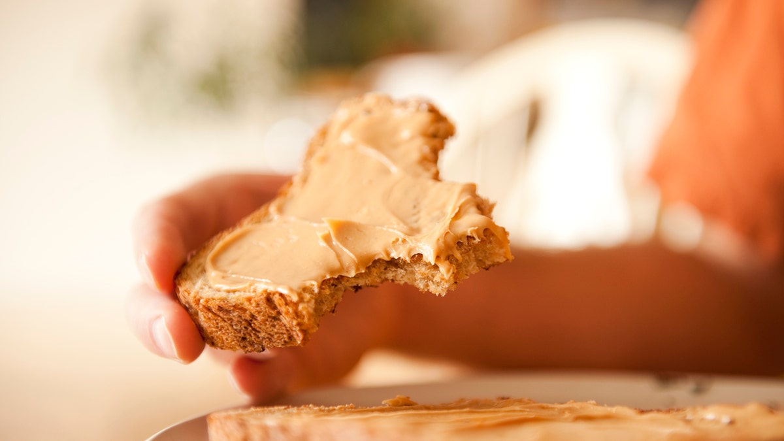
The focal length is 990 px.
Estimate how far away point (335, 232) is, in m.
0.290
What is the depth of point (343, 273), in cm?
28.7
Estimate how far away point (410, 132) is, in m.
0.321
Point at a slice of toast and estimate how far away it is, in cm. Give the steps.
Location: (342, 230)
Opposite edges: (192, 315), (453, 129)
Size in the image = √((453 - 192)² + (315 - 129)²) = 320 px
Actual size ≈ 9.6 cm
Distance = focal length × actual size / size in the image = 990 × 9.6 / 320 = 29.7 cm
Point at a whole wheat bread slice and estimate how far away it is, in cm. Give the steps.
Location: (312, 304)
Opposite edges: (199, 330), (481, 198)
Size in the image = √((481 - 199)² + (330 - 198)²) = 311 px
Actual size ≈ 9.2 cm
Distance = focal length × actual size / size in the image = 990 × 9.2 / 311 = 29.3 cm
